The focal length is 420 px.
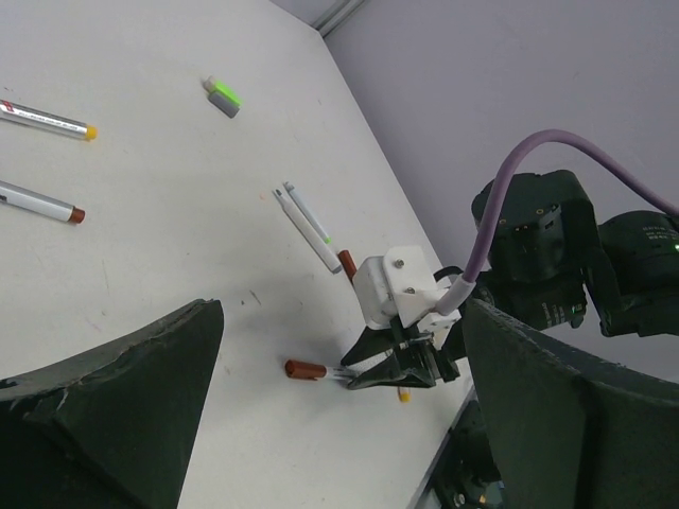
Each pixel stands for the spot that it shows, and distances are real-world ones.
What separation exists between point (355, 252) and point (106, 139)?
304 millimetres

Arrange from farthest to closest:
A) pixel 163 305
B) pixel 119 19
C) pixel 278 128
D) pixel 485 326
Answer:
pixel 278 128
pixel 119 19
pixel 163 305
pixel 485 326

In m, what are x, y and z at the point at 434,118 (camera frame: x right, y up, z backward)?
(0.176, 0.261, -0.772)

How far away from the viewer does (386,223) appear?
645mm

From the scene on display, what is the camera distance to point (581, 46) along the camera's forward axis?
2.105 ft

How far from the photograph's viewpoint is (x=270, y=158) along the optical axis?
46.7 centimetres

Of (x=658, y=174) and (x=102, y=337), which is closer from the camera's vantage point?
(x=102, y=337)

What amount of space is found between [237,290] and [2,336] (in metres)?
0.16

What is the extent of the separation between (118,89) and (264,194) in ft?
0.51

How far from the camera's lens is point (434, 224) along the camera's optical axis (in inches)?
31.46

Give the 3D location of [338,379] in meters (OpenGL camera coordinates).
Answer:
(-0.001, -0.112, -0.389)

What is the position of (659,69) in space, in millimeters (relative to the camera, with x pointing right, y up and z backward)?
(461, 273, -594)

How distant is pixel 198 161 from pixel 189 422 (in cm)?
29.7

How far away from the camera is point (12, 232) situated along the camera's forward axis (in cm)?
22.6

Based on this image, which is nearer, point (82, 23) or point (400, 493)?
point (82, 23)

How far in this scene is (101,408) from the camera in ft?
0.26

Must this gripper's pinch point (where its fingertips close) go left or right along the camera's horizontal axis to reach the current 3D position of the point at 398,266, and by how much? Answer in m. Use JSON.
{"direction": "right", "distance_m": 0.036}

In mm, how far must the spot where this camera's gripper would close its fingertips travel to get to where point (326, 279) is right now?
298

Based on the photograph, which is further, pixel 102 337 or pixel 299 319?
pixel 299 319

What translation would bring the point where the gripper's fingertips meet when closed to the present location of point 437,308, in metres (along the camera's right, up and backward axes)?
(0.059, -0.012, -0.102)

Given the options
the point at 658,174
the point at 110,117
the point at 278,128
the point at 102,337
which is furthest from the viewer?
the point at 658,174

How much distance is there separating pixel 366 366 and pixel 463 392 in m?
0.23

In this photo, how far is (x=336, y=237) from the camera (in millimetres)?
506

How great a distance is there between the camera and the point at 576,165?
671 millimetres

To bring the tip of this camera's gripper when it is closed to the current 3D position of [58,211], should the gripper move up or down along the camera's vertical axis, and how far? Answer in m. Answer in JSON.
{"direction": "up", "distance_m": 0.046}

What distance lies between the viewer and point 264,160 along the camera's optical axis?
458 mm

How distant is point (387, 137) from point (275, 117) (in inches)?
13.86
